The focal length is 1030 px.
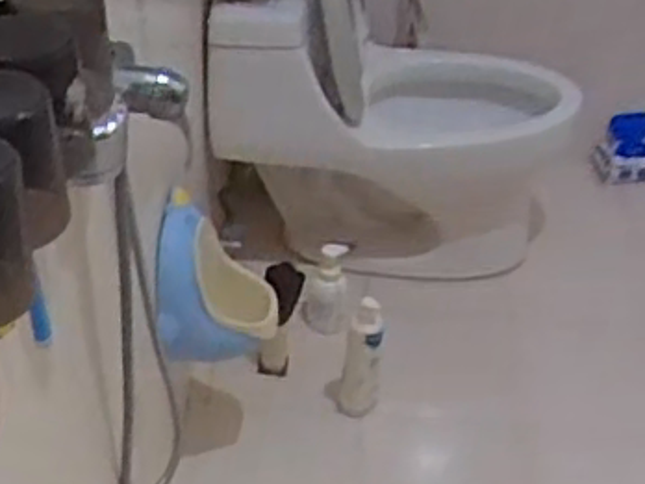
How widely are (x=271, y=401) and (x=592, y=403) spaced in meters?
0.605

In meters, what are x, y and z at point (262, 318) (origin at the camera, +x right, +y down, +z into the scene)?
(-0.097, 0.123, 1.666)

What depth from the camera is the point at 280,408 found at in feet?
6.840

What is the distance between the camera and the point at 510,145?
2014mm

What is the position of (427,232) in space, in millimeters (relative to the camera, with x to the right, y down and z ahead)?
(211, -18, 2146)

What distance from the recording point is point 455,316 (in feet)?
6.902

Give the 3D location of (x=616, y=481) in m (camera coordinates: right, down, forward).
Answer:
(0.511, 0.419, 1.860)

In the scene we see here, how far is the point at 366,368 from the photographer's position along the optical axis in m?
1.800

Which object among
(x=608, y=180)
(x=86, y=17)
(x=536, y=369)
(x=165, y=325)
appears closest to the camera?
(x=86, y=17)

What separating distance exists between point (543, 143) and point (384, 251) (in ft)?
1.218

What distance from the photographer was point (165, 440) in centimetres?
140.9

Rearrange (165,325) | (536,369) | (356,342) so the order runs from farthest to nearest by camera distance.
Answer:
(536,369) → (356,342) → (165,325)

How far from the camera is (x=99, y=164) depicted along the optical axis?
2.794ft

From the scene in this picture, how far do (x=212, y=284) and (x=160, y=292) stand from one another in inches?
3.81

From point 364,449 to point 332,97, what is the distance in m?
0.653

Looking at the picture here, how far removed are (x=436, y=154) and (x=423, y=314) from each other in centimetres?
32.3

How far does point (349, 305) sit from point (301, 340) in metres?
0.119

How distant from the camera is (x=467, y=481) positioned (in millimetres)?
1852

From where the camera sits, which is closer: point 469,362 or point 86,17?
point 86,17

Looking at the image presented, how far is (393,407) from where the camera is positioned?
6.259 feet

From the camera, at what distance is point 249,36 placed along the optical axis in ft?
5.942

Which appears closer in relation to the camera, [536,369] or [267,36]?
[267,36]

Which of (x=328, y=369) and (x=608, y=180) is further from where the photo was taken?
(x=608, y=180)
